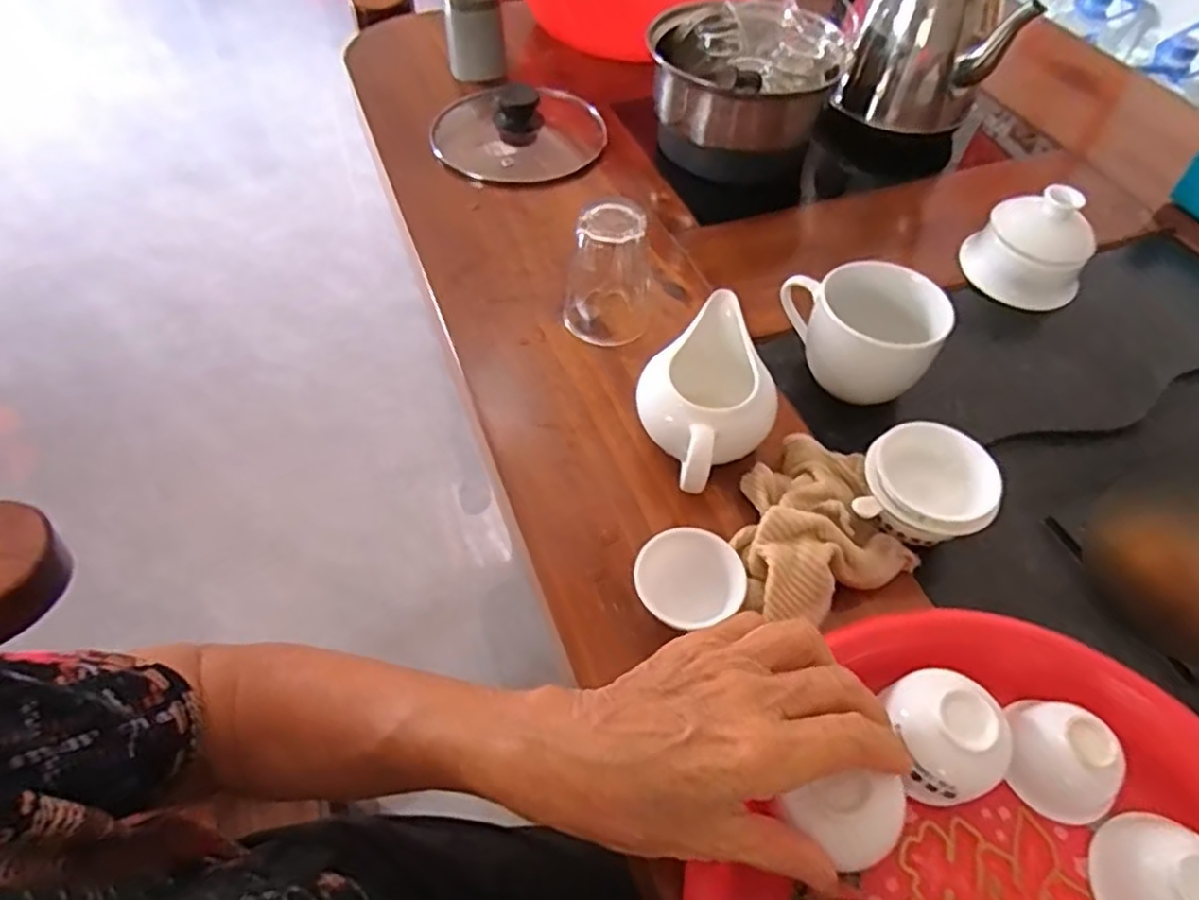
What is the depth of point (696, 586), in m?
0.35
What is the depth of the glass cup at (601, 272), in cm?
47.5
